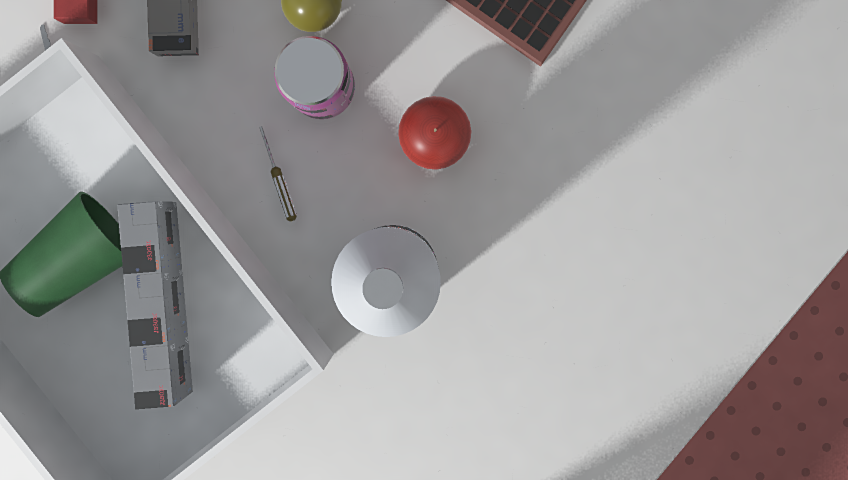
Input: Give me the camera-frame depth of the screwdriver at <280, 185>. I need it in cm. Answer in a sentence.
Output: The screwdriver at <280, 185> appears at a camera distance of 115.5 cm.
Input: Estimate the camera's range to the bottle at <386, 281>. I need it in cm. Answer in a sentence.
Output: Measured from the camera, the bottle at <386, 281> is 85.7 cm away.
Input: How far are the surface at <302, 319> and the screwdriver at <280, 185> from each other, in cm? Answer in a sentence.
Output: The screwdriver at <280, 185> lies at a distance from the surface at <302, 319> of about 13.5 cm.
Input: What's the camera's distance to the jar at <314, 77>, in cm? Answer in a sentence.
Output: The distance from the camera to the jar at <314, 77> is 103.1 cm.
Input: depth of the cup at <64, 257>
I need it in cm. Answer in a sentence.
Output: From where the picture was taken, the cup at <64, 257> is about 108.7 cm away.
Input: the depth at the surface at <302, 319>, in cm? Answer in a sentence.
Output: The distance between the camera and the surface at <302, 319> comes out to 114.7 cm.
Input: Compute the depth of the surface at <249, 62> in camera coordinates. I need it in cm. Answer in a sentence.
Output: The surface at <249, 62> lies at roughly 116.3 cm from the camera.
